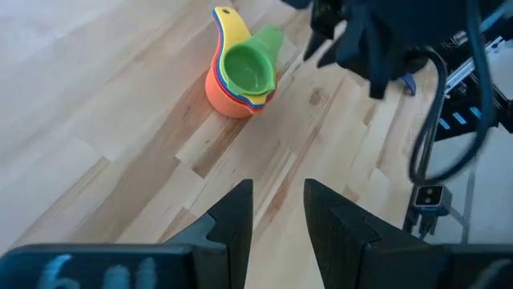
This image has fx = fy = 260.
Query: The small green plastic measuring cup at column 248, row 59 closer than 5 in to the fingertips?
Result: No.
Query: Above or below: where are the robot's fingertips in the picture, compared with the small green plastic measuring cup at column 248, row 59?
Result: Below.
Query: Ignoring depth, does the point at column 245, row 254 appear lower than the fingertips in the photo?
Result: Yes.
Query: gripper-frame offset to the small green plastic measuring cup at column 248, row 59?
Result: Left 0.9 in, then up 1.8 in, then forward 9.5 in.
